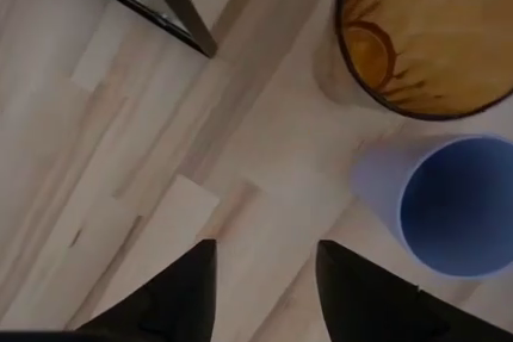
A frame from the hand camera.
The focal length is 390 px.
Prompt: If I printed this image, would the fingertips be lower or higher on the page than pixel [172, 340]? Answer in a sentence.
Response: In the image, the fingertips appear higher than pixel [172, 340].

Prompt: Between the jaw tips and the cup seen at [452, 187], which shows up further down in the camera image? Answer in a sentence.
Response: In the camera image, the jaw tips appear further down.

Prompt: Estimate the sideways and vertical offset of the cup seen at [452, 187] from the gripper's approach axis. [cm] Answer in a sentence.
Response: To center the cup seen at [452, 187] on the tool axis, the gripper moves 14.6 centimeters right and 3.4 centimeters down.

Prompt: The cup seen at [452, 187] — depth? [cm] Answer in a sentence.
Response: The camera is 27.8 centimeters from the cup seen at [452, 187].

